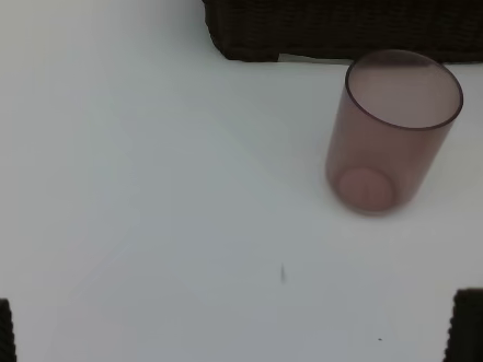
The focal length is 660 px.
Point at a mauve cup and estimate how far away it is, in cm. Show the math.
Position in the image: (400, 105)
Opposite edges: (344, 201), (422, 56)
Apparent size = sqrt((422 - 344)^2 + (201 - 56)^2) = 165 px
True size: about 10.4 cm
Depth = focal length * true size / apparent size = 660 * 10.4 / 165 = 41.6 cm
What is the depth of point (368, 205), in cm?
43.3
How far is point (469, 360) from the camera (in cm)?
11.3
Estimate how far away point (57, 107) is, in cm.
49.5
